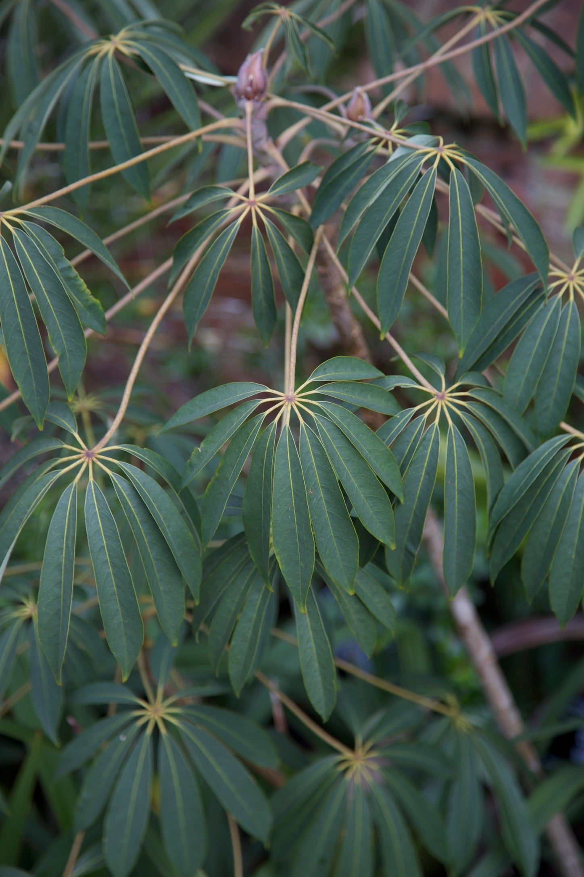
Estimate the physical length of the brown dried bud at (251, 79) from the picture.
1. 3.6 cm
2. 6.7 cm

1

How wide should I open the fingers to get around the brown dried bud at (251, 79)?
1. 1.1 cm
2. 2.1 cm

2

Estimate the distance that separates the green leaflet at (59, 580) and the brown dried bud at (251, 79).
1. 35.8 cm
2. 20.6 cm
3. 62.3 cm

1

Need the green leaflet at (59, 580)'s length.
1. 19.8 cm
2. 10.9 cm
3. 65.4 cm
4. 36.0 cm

2

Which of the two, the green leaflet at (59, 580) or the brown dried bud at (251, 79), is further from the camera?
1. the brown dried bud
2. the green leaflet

1

